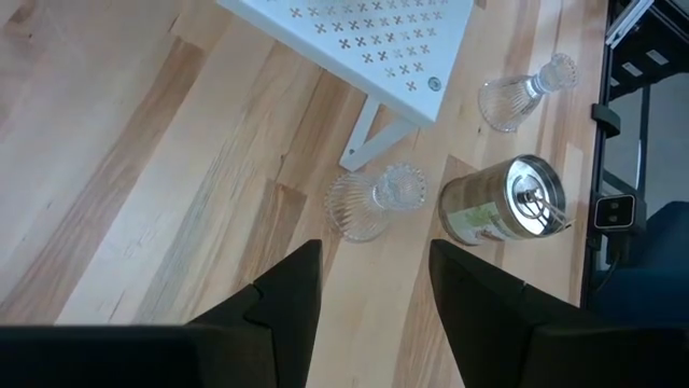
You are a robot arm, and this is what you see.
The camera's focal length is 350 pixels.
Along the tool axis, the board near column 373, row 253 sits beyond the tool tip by 8 inches.
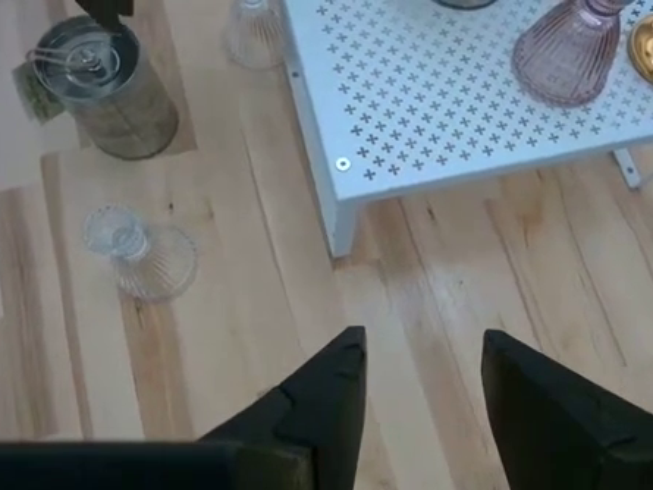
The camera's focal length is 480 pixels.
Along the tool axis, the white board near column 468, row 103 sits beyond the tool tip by 10 inches.
